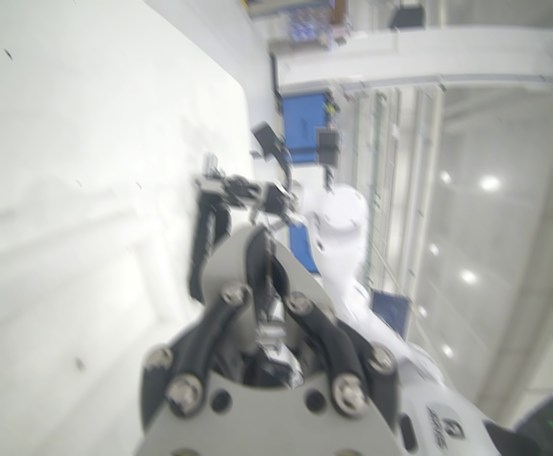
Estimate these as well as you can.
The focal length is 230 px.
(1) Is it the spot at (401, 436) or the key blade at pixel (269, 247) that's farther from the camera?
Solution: spot at (401, 436)
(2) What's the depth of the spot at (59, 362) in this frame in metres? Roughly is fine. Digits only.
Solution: 0.16
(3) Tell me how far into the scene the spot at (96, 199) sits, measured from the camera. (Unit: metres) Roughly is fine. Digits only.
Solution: 0.22
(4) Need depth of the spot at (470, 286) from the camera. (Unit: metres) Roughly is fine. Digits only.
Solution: 3.71
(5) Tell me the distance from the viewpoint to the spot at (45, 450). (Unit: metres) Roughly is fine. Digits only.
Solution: 0.14
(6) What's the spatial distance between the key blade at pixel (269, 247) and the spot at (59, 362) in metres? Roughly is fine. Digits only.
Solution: 0.21
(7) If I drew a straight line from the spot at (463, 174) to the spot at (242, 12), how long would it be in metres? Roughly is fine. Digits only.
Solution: 4.13
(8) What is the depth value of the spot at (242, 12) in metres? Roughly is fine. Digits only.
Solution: 2.74
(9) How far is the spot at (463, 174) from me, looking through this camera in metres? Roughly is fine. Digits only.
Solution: 3.83
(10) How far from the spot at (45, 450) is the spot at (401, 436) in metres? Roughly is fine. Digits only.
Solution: 0.50
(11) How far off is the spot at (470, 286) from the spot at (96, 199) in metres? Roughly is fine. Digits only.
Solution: 5.00
